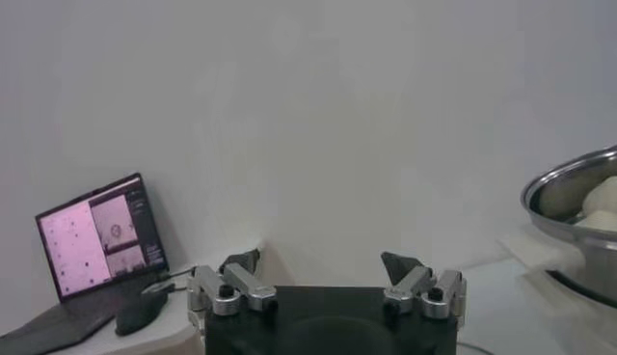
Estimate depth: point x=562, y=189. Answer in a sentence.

Relative to the camera, point x=562, y=189 sits at a depth of 41.3 centimeters.

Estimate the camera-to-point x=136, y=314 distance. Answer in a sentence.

The range from the camera to point x=136, y=314 is 49.6 centimeters.

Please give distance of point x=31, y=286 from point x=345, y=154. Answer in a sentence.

Point x=345, y=154 lies at a distance from point x=31, y=286 of about 101.5 centimeters.

